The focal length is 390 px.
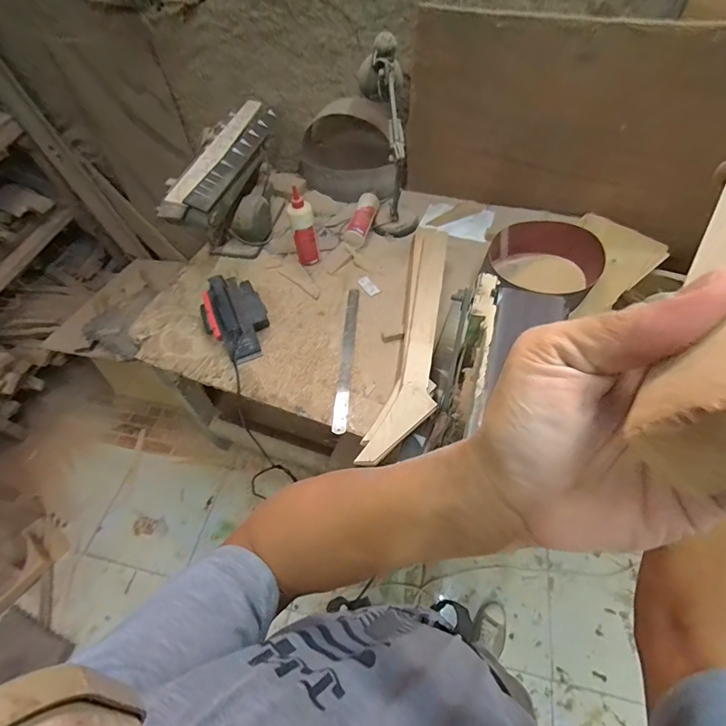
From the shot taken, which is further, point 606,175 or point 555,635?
point 555,635

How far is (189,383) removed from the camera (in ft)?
3.976

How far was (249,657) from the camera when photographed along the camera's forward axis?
0.243 meters

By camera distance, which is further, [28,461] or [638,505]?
[28,461]

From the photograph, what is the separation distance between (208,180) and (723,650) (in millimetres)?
1110

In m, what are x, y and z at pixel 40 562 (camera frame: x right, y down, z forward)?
(-1.084, 0.672, 1.318)

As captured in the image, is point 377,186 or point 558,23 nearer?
point 558,23

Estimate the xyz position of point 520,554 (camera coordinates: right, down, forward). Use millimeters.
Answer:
(524, 636, 1303)

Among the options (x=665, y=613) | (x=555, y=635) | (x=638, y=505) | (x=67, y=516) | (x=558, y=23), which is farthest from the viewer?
(x=67, y=516)

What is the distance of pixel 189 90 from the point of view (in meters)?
1.355

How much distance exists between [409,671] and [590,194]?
122.2 cm

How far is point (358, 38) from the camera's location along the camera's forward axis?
1.125 metres

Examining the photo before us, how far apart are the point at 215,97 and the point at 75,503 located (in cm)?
156.1

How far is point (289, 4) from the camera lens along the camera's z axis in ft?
3.614

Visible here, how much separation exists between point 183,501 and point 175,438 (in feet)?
0.887

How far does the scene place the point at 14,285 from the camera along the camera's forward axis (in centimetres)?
153.0

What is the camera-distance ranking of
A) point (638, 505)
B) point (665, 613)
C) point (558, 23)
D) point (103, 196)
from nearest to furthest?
point (638, 505), point (665, 613), point (558, 23), point (103, 196)

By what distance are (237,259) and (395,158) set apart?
0.537 metres

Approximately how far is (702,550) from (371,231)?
1118mm

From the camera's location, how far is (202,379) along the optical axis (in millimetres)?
938

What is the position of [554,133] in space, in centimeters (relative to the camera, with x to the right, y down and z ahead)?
(49.2, -58.8, 100.6)

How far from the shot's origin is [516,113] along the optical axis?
39.21 inches

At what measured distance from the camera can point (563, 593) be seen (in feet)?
4.027
